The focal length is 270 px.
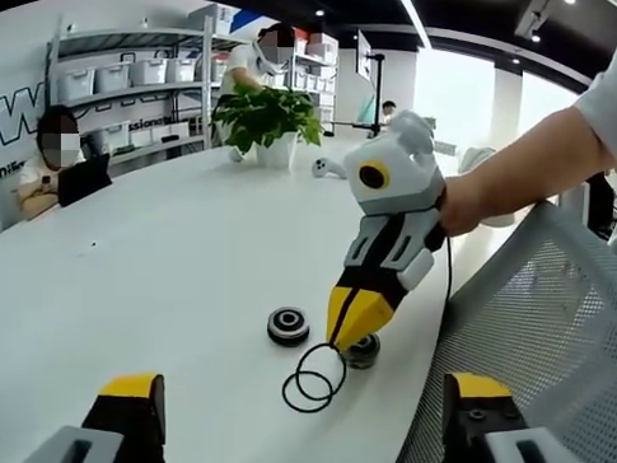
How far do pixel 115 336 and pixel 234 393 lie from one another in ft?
0.551

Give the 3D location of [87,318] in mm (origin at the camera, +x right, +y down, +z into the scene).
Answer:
(-295, 106, 253)

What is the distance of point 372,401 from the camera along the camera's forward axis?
19.8 cm

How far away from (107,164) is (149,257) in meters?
0.696

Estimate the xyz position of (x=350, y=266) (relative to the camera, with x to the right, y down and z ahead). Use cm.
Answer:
(3.6, 3.0, 22.7)

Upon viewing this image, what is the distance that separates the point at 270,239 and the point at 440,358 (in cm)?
32.1

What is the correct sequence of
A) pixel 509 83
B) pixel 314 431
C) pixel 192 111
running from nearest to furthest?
pixel 314 431
pixel 192 111
pixel 509 83

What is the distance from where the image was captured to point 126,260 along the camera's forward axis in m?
0.381

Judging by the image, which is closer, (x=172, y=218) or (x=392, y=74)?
(x=172, y=218)

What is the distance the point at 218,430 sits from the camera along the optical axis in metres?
0.165

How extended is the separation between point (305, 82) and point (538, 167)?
161.18 inches

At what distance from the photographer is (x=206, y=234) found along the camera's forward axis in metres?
0.468

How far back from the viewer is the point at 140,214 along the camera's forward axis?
21.78 inches

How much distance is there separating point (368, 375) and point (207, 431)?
155 mm

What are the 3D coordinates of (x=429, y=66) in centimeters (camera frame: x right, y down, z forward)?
(232.2, -331.8, 420.7)

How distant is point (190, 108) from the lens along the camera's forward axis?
2625 millimetres

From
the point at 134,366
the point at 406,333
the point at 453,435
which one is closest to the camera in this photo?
the point at 453,435

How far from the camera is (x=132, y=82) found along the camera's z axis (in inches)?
64.40

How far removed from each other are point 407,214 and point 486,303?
0.546 feet

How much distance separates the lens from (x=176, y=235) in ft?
1.506

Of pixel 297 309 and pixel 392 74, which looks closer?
pixel 297 309

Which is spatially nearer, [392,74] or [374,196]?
[374,196]

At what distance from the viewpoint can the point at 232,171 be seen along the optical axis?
2.896 feet
